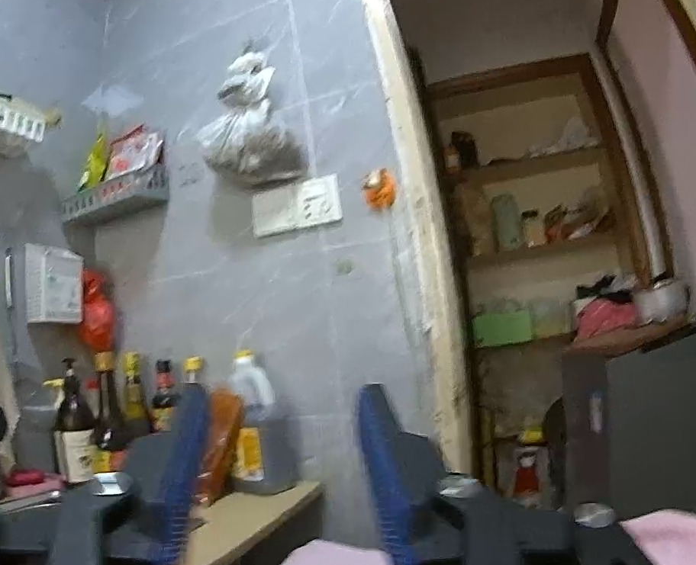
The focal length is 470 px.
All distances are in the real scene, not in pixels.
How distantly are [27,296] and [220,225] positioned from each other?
0.442 meters

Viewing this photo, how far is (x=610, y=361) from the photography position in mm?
983

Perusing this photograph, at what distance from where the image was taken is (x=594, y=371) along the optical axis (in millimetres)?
1093

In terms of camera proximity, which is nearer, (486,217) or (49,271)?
(49,271)

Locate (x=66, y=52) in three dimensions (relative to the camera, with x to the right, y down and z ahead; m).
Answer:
(-0.722, -0.616, 0.968)

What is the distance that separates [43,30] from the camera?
89.1 centimetres

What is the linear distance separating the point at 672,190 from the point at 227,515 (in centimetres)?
175.1

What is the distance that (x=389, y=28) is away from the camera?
0.859 metres

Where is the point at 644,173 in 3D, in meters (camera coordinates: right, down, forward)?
(1.257, -0.435, 1.639)

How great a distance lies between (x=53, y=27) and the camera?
3.013 feet

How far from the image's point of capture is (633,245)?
5.755 feet

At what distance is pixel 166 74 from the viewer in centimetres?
100.7

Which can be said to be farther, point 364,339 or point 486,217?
point 486,217

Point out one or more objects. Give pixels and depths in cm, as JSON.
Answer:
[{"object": "doorway", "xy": [571, 238], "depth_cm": 189.1}]

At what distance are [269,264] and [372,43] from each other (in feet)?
1.597

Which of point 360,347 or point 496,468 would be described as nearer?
point 360,347

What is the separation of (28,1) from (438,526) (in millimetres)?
1348

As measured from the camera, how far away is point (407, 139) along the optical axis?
2.688 ft
